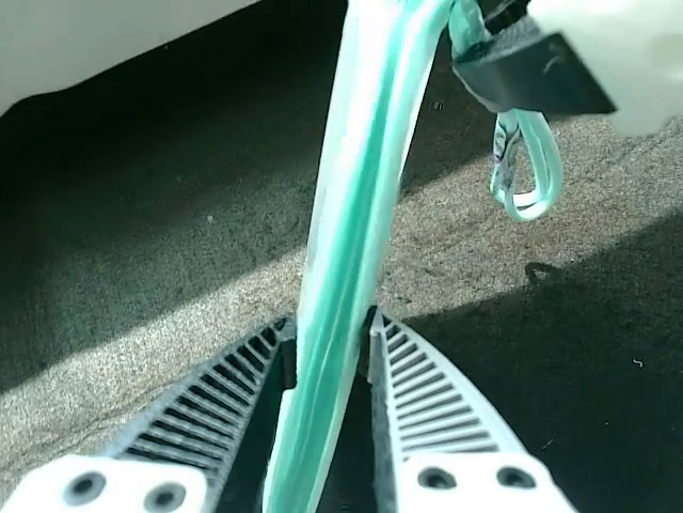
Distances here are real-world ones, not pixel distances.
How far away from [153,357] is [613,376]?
11.31 inches

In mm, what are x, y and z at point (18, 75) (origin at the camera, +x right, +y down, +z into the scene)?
(-288, -160, 428)

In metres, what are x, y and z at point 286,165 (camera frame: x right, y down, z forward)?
(-0.044, -0.071, 0.378)

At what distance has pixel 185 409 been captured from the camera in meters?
0.094

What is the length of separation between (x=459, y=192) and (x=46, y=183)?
33.7cm

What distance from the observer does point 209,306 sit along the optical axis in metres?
0.333

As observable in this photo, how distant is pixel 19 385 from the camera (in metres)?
0.325

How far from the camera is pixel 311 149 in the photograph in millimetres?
381

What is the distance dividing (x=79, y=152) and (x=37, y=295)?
0.436ft

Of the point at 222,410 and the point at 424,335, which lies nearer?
the point at 222,410

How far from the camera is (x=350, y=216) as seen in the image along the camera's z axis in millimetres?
137

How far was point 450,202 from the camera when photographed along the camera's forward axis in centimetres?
34.9

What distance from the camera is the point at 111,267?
1.170 ft

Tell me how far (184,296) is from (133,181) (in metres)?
0.119

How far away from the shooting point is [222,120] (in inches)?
16.08

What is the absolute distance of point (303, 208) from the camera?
1.172 feet

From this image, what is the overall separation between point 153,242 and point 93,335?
0.252ft

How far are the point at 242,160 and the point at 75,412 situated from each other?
8.35 inches

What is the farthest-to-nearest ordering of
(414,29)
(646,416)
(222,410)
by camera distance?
(646,416) → (414,29) → (222,410)

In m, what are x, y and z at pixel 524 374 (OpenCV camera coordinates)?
(0.110, 0.072, 0.292)

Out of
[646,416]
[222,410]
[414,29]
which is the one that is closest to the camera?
[222,410]

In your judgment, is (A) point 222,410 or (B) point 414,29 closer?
(A) point 222,410
